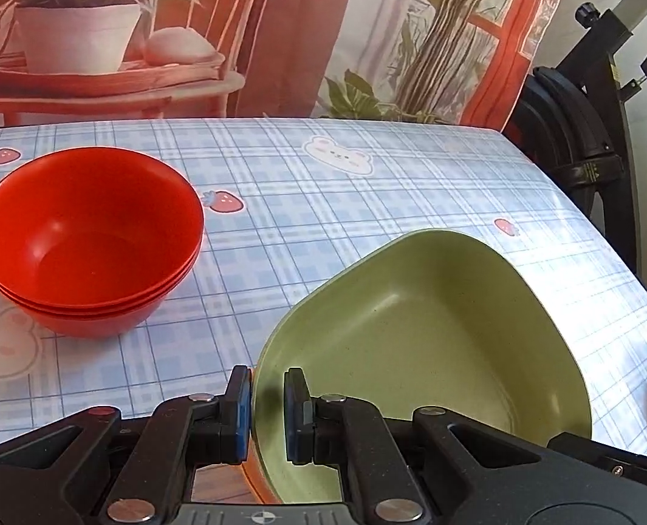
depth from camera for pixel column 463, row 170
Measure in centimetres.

47.4 centimetres

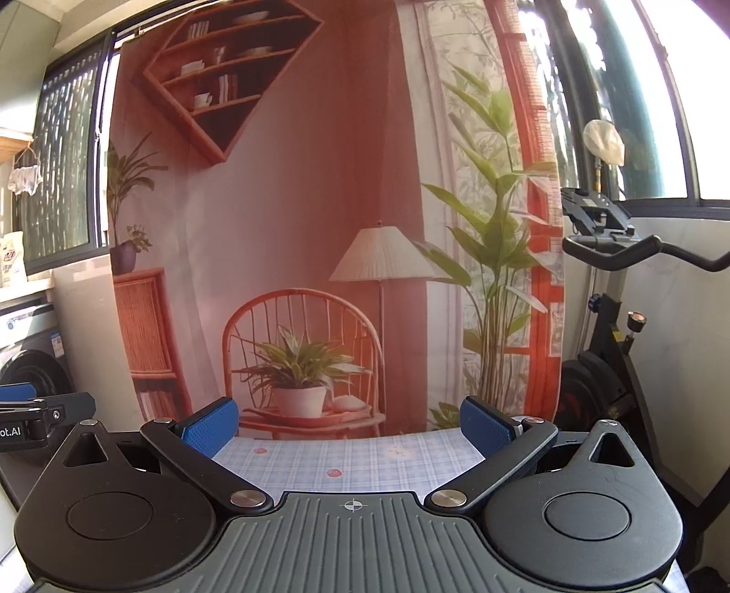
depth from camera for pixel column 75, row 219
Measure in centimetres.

125.0 centimetres

